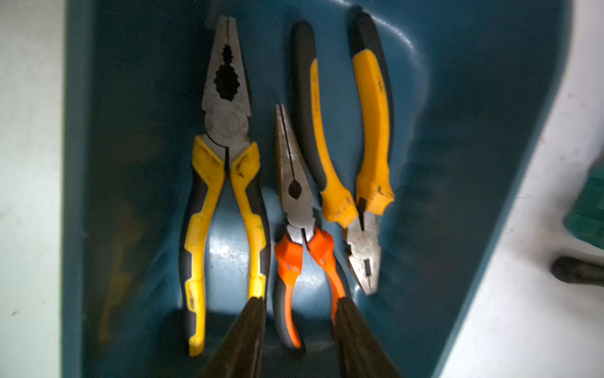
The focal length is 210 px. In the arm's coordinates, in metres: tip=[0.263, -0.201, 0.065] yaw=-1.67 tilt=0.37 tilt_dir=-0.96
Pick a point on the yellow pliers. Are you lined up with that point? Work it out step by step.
Yellow pliers: at (225, 152)
Going straight down, the gripper lands at: (285, 264)
Offset right in the image ≈ -0.029 m
Offset up in the image ≈ 0.063 m
Image right, in the arm's axes = (cos(yaw), sin(yaw)) = (cos(-1.67), sin(-1.67)) = (-0.099, -0.995)
Image up, in the arm's axes = (-sin(yaw), cos(yaw)) = (0.995, -0.099)
Move = offset right × image right + offset up × image up = -0.029 × (-0.099, -0.995) + 0.063 × (0.995, -0.099) = (0.066, 0.023) m
Target = tip + move = (0.263, -0.201) + (0.066, 0.023) = (0.329, -0.178) m
Length of the move = √(0.066² + 0.023²) = 0.070 m
Lined up (within 0.02 m)? 0.070 ≥ 0.02, so no
